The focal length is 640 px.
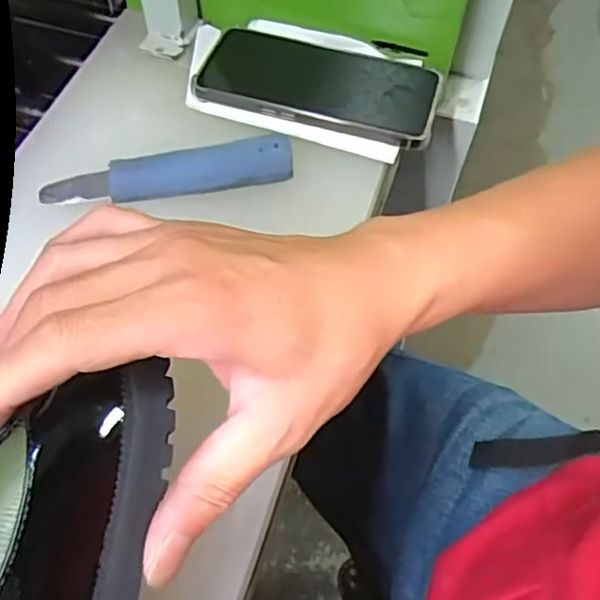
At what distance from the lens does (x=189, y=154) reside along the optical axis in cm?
40.6

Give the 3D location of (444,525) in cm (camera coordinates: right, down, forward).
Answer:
(10.8, 16.8, 47.6)

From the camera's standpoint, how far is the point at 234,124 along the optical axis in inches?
17.45

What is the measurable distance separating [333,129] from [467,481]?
0.280 meters

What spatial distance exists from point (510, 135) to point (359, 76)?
3.440ft

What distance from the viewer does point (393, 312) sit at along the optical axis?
9.84 inches

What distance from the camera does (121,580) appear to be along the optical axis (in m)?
0.222

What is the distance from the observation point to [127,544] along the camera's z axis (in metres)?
0.227

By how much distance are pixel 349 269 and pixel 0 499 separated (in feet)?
0.488

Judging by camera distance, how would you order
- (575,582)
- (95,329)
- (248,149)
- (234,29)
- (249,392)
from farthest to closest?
(234,29) → (248,149) → (575,582) → (249,392) → (95,329)

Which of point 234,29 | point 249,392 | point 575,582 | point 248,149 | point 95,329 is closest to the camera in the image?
point 95,329

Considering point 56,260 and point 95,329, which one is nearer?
point 95,329

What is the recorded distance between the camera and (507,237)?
275 mm

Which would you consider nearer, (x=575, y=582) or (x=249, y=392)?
(x=249, y=392)

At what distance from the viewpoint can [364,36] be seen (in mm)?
475

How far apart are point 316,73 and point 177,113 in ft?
0.378

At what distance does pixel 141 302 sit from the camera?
8.35 inches

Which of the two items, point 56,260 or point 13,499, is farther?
point 56,260

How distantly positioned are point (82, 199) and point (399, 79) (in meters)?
0.250

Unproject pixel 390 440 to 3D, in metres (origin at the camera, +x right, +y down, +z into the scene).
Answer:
(0.078, 0.122, 0.555)

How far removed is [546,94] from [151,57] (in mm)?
1283

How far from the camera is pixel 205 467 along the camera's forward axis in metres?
0.232

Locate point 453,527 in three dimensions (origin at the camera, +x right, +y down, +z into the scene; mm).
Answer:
(114, 168, 471)
